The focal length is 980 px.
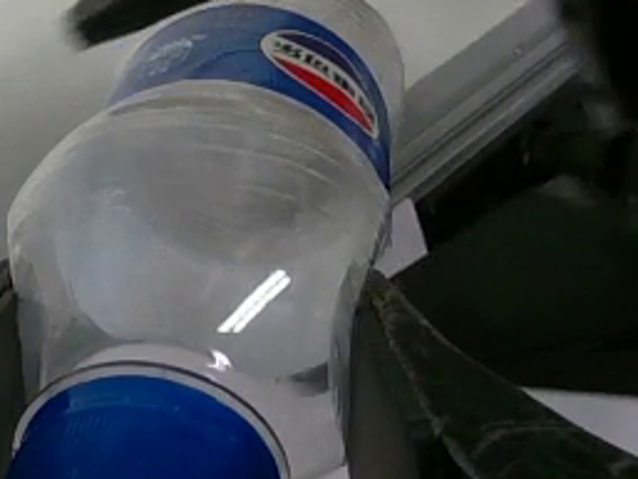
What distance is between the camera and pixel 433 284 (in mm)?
210

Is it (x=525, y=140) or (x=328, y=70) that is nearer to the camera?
(x=328, y=70)

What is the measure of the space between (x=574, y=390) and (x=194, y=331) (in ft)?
0.312

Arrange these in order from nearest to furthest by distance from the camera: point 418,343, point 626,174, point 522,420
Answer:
point 522,420 < point 418,343 < point 626,174

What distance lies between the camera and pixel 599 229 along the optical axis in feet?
0.671

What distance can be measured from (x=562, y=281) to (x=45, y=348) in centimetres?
10.9

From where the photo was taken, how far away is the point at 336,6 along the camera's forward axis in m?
0.194

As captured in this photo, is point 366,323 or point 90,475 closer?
point 90,475

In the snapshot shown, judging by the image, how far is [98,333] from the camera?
0.118 m

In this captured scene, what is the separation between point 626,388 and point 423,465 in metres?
0.109

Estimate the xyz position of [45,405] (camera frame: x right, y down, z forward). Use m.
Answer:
(-0.031, 0.019, 0.110)

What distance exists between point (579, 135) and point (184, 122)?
18.72 inches

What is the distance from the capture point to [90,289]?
12.0 cm

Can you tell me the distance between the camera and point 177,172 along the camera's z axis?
0.127 m

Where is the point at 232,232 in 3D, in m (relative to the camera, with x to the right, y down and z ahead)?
(-0.011, -0.001, 0.125)

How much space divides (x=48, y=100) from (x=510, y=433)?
0.340m

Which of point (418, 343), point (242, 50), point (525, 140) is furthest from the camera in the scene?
point (525, 140)

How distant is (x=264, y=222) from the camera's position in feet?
0.418

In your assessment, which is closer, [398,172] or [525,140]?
[398,172]

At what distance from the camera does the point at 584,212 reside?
0.213 metres

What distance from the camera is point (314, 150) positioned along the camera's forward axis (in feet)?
0.459

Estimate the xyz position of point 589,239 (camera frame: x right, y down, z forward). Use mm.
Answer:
(54, 0, 204)
